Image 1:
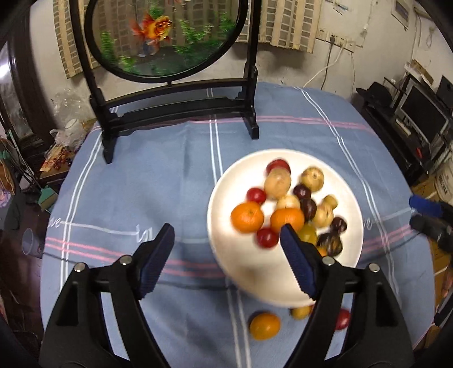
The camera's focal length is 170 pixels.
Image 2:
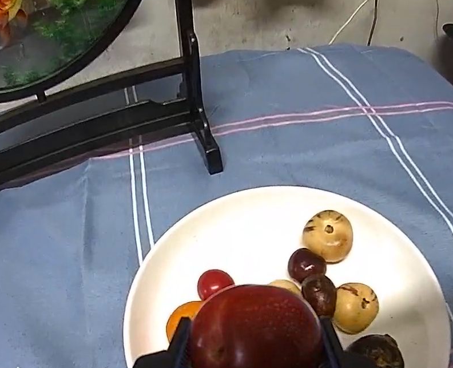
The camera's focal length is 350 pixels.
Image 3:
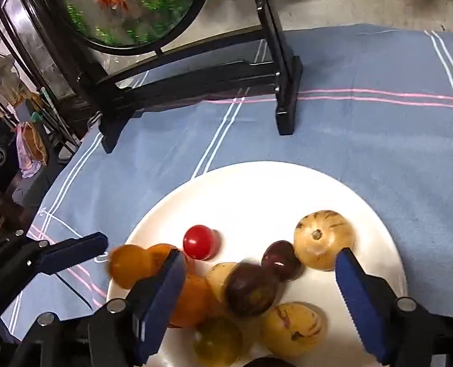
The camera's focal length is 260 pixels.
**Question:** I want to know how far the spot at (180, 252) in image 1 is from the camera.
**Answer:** 22.2 cm

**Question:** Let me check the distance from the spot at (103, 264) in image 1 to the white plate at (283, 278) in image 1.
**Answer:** 27.1 cm

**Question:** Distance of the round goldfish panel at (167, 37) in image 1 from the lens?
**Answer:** 22.1 cm

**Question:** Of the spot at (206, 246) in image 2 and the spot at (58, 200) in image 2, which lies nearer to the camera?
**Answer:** the spot at (206, 246) in image 2

